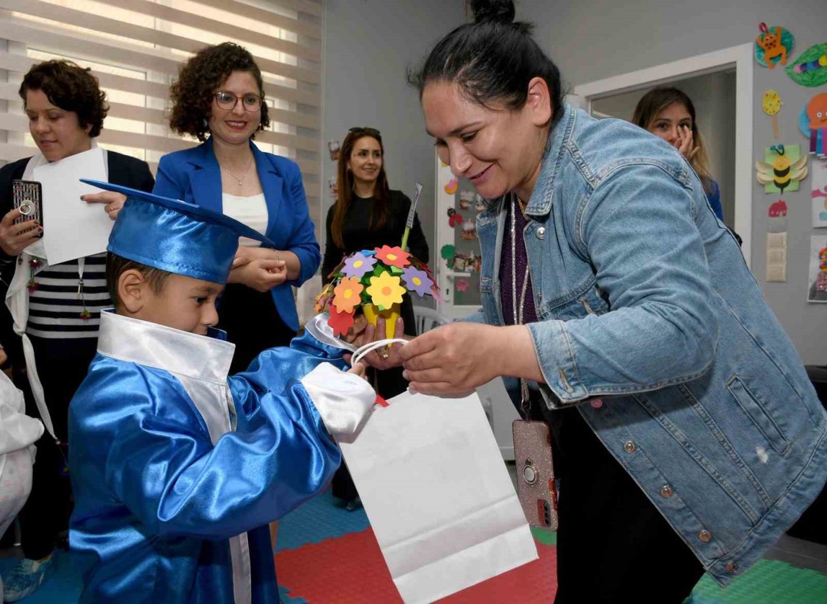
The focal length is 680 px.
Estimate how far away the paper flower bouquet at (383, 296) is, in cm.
117.6
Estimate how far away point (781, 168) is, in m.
3.764
